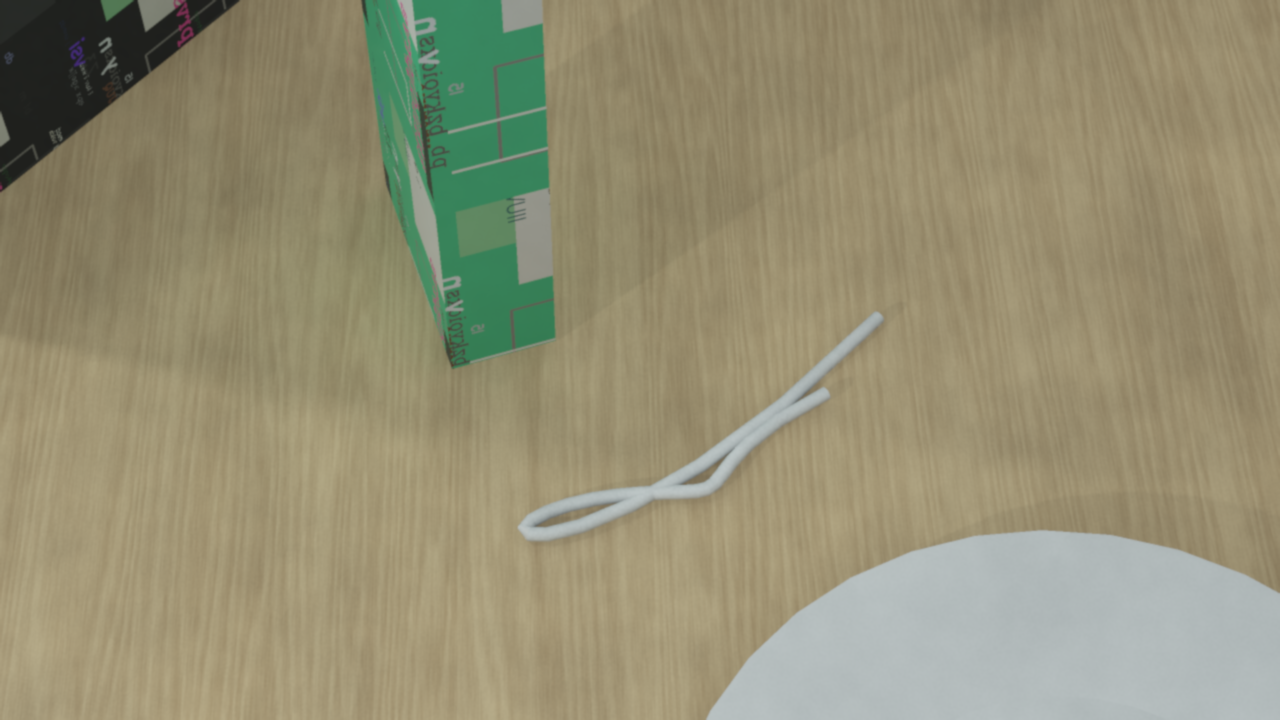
> How much is the distance from pixel <397, 239> to pixel <329, 667>? Use metres.
0.167 meters.
> How far off is pixel <957, 624> from whoever took this picture? Use metres.
0.692 meters.
> Distance, pixel <1229, 616> to pixel <1101, 690>? Use metres.
0.047 meters.
> Give me the range from the camera to pixel <1101, 690>. Use metres.
0.687 meters.
> Work out how far pixel <957, 624> is from pixel <786, 714>. Use metres.
0.062 meters.
> How much distance separates the camera from pixel <786, 714>? Use metres.
0.674 meters.
> i need the depth for pixel <1229, 616>
Use metres.
0.693 meters.
> Estimate the distance between the camera and pixel <769, 490>. Use metres.
0.732 meters.
